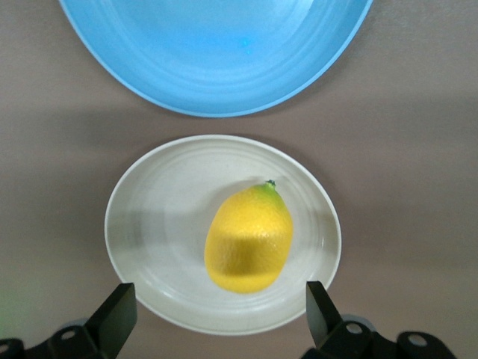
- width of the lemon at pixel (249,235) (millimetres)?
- 60 mm
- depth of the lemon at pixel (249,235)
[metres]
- 0.198 m
